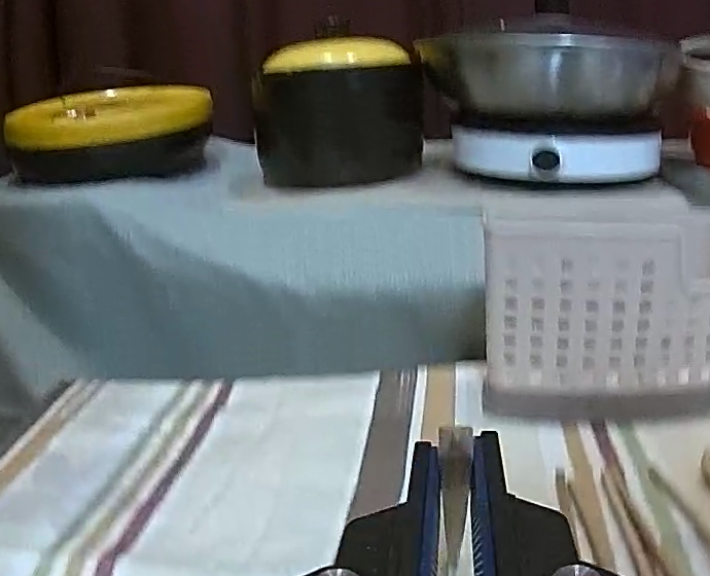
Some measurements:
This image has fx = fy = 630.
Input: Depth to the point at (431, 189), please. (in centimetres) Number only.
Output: 70.7
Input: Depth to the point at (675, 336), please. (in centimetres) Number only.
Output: 40.7
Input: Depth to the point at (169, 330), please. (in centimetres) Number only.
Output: 66.0
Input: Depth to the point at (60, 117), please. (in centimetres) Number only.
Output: 71.0
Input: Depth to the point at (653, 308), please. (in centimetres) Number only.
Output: 40.2
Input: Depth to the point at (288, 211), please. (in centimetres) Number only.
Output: 67.7
